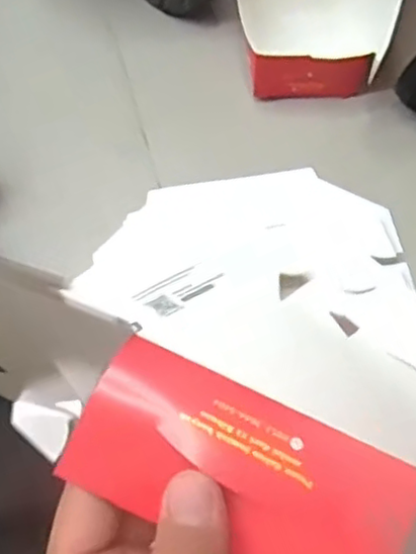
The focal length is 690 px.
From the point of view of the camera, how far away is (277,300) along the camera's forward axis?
1.874ft

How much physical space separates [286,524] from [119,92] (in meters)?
0.649

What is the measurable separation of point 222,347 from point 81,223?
0.754 ft

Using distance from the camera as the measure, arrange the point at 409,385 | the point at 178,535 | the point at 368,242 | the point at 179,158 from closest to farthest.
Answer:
the point at 178,535 < the point at 409,385 < the point at 368,242 < the point at 179,158

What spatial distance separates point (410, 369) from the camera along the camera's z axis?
1.780 feet

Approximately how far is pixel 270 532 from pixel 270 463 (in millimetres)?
21

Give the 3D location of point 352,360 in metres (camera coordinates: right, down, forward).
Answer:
(0.112, 0.065, 0.544)

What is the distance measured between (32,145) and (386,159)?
1.227 ft

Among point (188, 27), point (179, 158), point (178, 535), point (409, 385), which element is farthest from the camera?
point (188, 27)

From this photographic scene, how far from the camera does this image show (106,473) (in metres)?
0.225

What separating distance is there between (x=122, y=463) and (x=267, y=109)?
574 mm

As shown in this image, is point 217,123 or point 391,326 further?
point 217,123

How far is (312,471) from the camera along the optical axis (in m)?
0.222

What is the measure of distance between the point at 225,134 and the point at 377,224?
0.184 m

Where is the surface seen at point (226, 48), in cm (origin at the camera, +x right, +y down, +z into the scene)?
(2.0, -25.6, 78.4)

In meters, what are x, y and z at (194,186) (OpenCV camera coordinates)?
(-0.014, -0.091, 0.698)

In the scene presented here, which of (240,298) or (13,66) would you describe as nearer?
(240,298)

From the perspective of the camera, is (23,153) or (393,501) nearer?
(393,501)

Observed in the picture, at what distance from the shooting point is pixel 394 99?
2.395 feet

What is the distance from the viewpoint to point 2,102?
79.9cm

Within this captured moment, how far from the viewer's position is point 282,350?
0.536m

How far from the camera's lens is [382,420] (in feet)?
1.673

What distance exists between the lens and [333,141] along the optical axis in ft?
2.377
